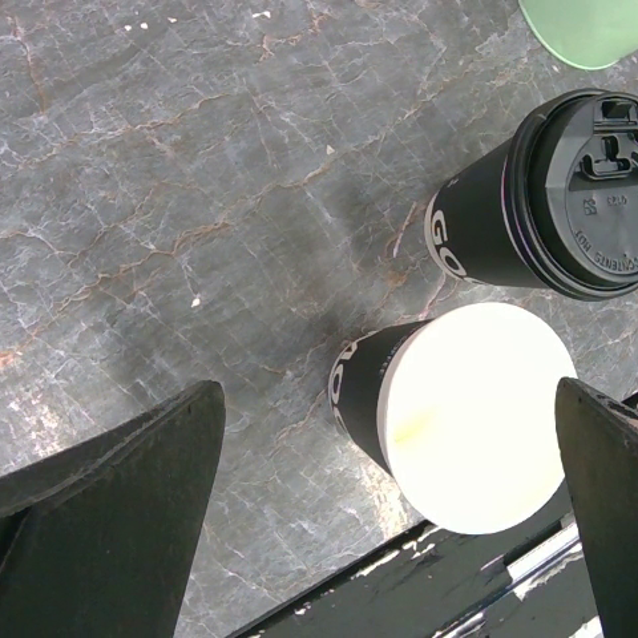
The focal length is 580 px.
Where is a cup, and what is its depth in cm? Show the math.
Pixel: (441, 391)
Opposite edges: (434, 320), (493, 532)
Span in the image = sqrt((493 - 434)^2 + (532 - 320)^2) = 220 px
Actual span: about 8.4 cm
Depth = focal length * actual span / span in the image = 580 * 8.4 / 220 = 22.1 cm
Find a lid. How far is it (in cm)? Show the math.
Pixel: (606, 193)
Opposite edges: (606, 93), (606, 289)
Span in the image = 289 - 93 = 196 px
Actual span: about 7.8 cm
Depth = focal length * actual span / span in the image = 580 * 7.8 / 196 = 23.1 cm
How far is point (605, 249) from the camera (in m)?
0.23
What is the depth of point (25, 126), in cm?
25.0
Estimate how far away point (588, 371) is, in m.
0.38
